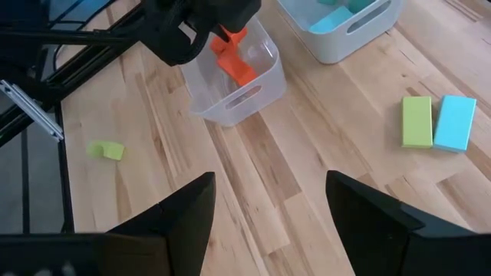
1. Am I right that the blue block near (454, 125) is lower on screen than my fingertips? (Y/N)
N.
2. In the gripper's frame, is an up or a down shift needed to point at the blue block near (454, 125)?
The gripper should go down.
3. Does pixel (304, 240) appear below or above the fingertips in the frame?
In the frame, pixel (304, 240) is below the fingertips.
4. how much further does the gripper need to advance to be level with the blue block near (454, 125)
It's 16.6 centimeters.
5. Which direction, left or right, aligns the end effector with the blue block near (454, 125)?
Hmm, right.
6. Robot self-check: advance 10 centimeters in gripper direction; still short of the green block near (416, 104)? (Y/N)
Y
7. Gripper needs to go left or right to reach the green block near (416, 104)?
My answer: right.
